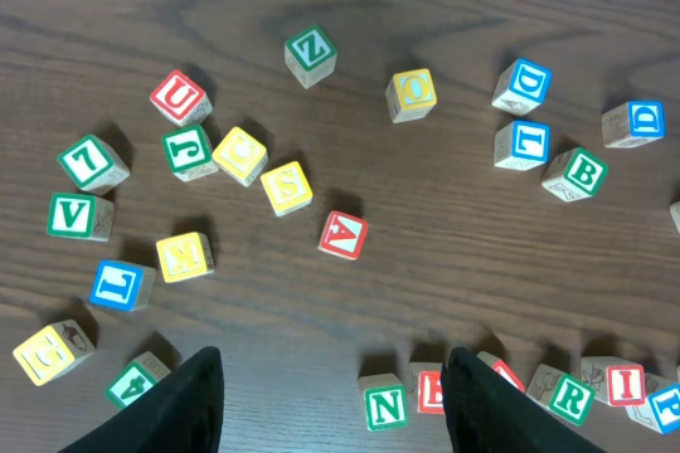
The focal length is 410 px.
[request] To keep a napkin apart from the block at pixel column 57, row 347, which side of the photo, left or right, should it be placed on?
Options: left | right
[reply] right
[request] Viewing this image upside down (turned, not mirrored), which side of the red-rimmed cube at pixel column 180, row 100 is the block at pixel column 57, row 347 on, left or right?
Options: left | right
[reply] right
[request] Seen from the wrist camera, if the arm fetches the red-rimmed cube at pixel column 180, row 100 and brings it back to the gripper's starting point, is the trip back a move to the left?
Options: no | yes
[reply] no
[request] If the photo is cropped starting at the lower edge, would the red-rimmed cube at pixel column 180, row 100 be removed before the block at pixel column 57, row 347?
Options: yes | no
[reply] no
